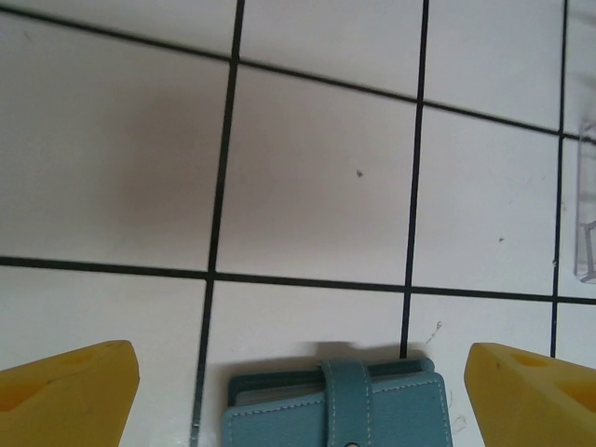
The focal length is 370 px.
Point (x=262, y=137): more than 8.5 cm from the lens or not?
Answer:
Yes
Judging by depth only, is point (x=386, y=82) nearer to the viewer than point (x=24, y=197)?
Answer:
No
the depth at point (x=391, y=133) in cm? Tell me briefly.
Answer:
Its depth is about 19.2 cm.
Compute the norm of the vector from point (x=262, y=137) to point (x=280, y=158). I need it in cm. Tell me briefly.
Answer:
Looks like 1.3 cm.
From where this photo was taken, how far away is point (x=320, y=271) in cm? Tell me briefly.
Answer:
17.8 cm.
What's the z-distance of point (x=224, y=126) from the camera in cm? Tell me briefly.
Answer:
Maybe 16.9 cm.
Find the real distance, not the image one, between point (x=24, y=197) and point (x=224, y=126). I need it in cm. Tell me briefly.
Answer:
roughly 8.7 cm
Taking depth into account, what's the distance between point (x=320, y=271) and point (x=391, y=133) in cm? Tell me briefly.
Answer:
The distance is about 8.1 cm.
